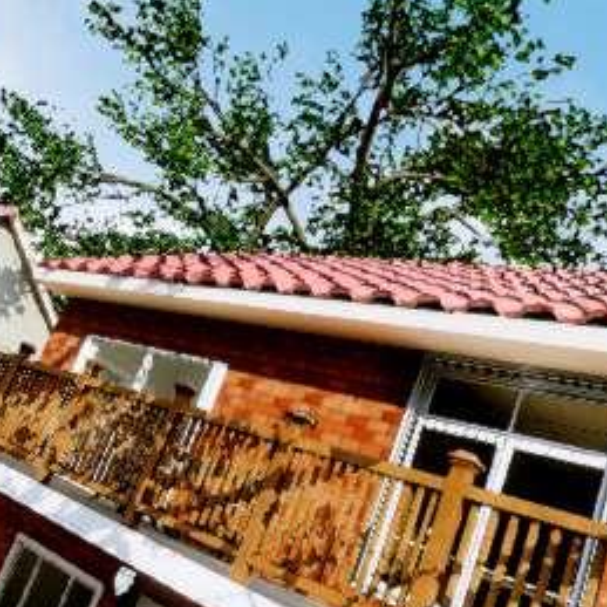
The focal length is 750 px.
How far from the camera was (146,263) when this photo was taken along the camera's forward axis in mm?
11224

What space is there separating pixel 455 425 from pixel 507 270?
4.26m

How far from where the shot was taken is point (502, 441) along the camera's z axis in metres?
7.32

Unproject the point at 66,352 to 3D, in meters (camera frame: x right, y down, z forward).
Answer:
(-3.76, 0.78, 11.37)

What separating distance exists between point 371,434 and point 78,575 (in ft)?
13.7

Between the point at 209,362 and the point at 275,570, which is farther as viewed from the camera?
the point at 209,362

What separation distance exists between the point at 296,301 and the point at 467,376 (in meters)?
1.94

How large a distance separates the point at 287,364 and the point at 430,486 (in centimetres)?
486

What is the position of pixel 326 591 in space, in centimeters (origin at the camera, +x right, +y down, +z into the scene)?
(9, 157, 420)

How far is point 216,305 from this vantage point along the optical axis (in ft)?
30.6

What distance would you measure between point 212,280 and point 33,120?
1366 inches

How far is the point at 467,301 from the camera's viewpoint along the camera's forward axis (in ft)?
25.5

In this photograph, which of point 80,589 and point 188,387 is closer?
point 188,387

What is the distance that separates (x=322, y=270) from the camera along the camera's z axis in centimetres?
1034

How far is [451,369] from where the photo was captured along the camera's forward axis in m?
7.88

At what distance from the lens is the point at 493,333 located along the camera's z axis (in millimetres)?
7104

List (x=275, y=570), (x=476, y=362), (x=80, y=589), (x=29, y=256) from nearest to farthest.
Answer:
(x=275, y=570), (x=476, y=362), (x=80, y=589), (x=29, y=256)

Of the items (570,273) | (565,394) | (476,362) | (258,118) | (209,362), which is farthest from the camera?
(258,118)

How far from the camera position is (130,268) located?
33.7ft

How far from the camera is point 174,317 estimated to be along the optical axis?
34.1 ft

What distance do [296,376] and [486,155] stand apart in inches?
539

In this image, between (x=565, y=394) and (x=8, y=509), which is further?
(x=8, y=509)

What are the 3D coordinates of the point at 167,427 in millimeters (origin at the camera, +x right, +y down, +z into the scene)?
(-1009, 902, 5362)
